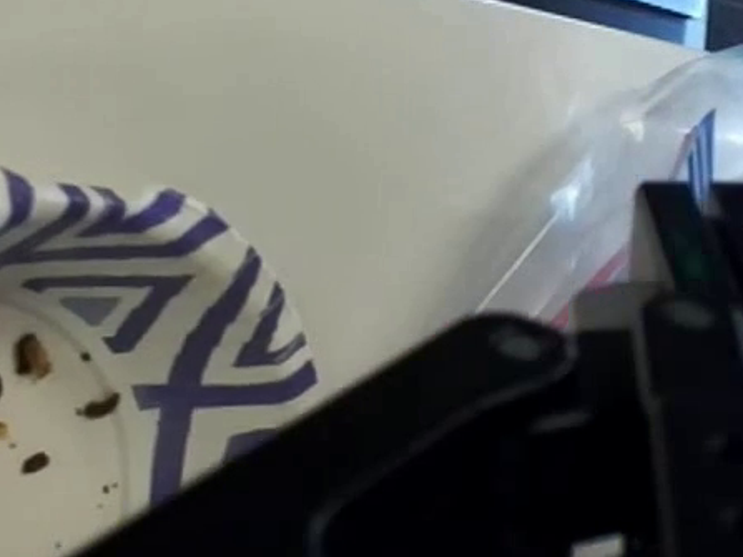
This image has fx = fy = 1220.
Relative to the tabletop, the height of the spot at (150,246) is 31 mm.
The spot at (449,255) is 0 mm above the tabletop.
